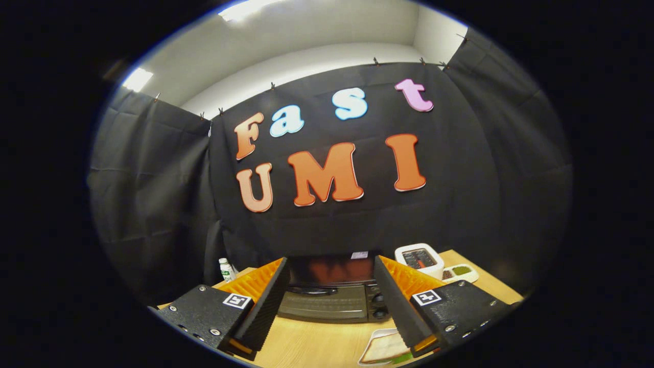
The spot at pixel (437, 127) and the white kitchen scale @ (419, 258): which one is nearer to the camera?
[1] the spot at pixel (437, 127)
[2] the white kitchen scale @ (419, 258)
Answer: 2
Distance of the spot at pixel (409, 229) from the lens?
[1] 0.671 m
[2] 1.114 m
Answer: 1
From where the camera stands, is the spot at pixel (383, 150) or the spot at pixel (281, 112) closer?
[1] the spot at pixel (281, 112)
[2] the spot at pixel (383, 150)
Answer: 2
